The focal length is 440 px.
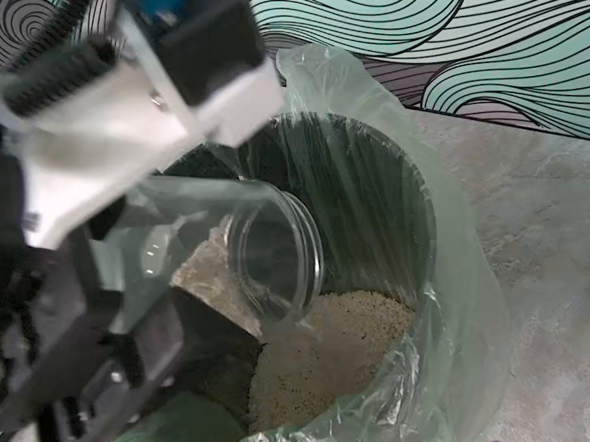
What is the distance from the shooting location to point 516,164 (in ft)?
1.63

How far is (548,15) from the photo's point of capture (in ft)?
1.45

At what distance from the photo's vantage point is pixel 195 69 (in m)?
0.13

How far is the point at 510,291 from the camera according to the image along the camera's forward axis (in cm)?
42.0

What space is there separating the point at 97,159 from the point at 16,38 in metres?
0.62

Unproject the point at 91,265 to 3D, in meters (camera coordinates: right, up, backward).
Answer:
(-0.062, -0.013, -0.136)

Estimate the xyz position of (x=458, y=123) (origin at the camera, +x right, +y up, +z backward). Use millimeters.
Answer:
(211, 117, -561)

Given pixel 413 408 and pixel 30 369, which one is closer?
pixel 30 369

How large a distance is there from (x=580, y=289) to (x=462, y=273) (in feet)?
0.92

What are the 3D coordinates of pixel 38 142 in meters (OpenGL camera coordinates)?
(-0.081, 0.023, -0.139)

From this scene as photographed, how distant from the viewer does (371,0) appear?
1.828 feet

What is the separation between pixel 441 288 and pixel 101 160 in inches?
5.47

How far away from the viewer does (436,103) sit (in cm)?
60.2

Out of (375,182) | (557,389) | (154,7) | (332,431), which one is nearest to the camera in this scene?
(154,7)

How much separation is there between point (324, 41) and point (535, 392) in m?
0.51

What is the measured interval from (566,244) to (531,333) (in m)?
0.10

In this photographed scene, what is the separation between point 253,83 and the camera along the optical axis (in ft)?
0.48

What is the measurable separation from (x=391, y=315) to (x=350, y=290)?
50 millimetres

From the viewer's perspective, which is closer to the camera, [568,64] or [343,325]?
[343,325]

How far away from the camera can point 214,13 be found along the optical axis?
12.5cm

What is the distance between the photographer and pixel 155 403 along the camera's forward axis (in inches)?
6.18

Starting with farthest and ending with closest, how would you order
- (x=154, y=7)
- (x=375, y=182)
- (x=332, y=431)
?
(x=375, y=182) > (x=332, y=431) > (x=154, y=7)

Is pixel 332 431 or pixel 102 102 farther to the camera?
pixel 332 431
